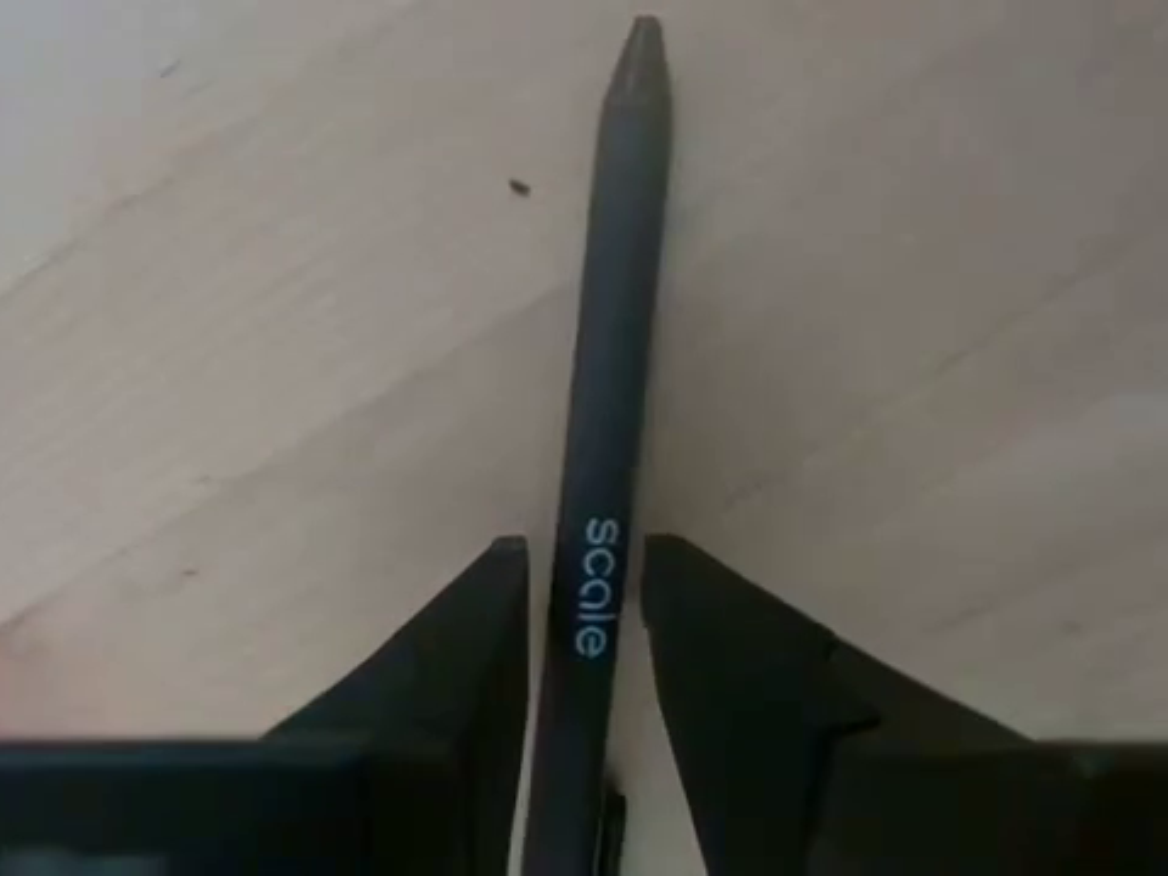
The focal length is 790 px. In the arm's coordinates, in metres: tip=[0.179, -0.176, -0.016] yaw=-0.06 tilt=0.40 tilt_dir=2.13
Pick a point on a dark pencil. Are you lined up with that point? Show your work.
Dark pencil: at (602, 463)
Where the gripper would land: (606, 569)
Gap right in the image: about 0.001 m
Gap up in the image: about 0.015 m
Image right, in the arm's axes = (cos(yaw), sin(yaw)) = (cos(-0.06), sin(-0.06)) = (0.998, -0.060)
Image up, in the arm's axes = (-sin(yaw), cos(yaw)) = (0.060, 0.998)
Move = gap right * image right + gap up * image up = 0.001 * (0.998, -0.060) + 0.015 * (0.060, 0.998) = (0.002, 0.015) m
Goal = tip + move = (0.179, -0.176) + (0.002, 0.015) = (0.181, -0.161) m
Distance to move = sqrt(0.002^2 + 0.015^2) = 0.015 m
Lined up (within 0.02 m)? 0.015 < 0.02, so yes
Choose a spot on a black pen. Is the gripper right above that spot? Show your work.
Black pen: at (607, 366)
Where the gripper would land: (606, 569)
Gap right in the image: about 0.001 m
Gap up in the image: about 0.027 m
Image right, in the arm's axes = (cos(yaw), sin(yaw)) = (cos(-0.06), sin(-0.06)) = (0.998, -0.060)
Image up, in the arm's axes = (-sin(yaw), cos(yaw)) = (0.060, 0.998)
Move = gap right * image right + gap up * image up = 0.001 * (0.998, -0.060) + 0.027 * (0.060, 0.998) = (0.003, 0.027) m
Goal = tip + move = (0.179, -0.176) + (0.003, 0.027) = (0.182, -0.149) m
Distance to move = sqrt(0.003^2 + 0.027^2) = 0.027 m
Lined up (within 0.02 m)? 0.027 >= 0.02, so no
